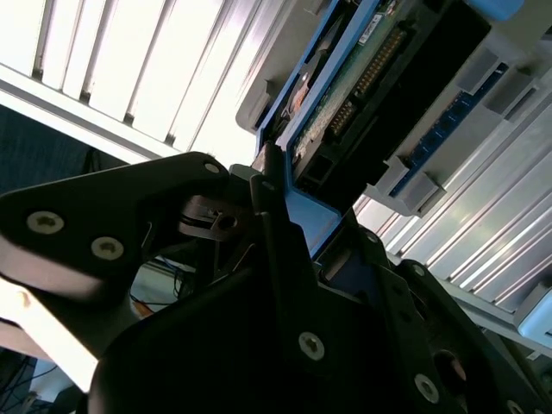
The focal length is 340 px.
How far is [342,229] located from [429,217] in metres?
0.27

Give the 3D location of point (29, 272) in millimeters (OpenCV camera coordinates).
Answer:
(-47, 13, 65)

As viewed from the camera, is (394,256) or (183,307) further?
(394,256)

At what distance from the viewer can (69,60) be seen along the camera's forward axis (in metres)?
0.28

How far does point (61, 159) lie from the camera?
1.23m

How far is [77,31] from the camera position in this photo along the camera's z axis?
0.27 m

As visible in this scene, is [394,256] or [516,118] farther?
[394,256]

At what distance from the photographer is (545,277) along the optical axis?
40.7 cm

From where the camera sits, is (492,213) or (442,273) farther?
(442,273)

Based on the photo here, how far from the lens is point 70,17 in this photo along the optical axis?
265 millimetres

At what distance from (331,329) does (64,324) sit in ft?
0.18

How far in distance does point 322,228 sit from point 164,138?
23.4 centimetres

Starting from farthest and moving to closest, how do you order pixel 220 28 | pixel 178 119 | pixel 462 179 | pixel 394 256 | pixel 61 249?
1. pixel 394 256
2. pixel 462 179
3. pixel 178 119
4. pixel 220 28
5. pixel 61 249

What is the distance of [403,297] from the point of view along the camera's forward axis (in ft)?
0.30

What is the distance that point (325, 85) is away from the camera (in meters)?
0.14

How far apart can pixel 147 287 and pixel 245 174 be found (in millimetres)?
1366

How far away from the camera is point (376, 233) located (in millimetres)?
374

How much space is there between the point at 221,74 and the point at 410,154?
182 millimetres

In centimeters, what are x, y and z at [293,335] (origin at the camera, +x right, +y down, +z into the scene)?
(0.4, 2.6, 6.7)

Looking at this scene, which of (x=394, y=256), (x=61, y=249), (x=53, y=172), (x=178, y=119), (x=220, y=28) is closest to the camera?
(x=61, y=249)

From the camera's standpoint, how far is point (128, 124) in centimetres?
31.3

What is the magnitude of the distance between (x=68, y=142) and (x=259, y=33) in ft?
3.84

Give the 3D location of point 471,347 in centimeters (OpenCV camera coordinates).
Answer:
(5.6, 4.1, 9.6)
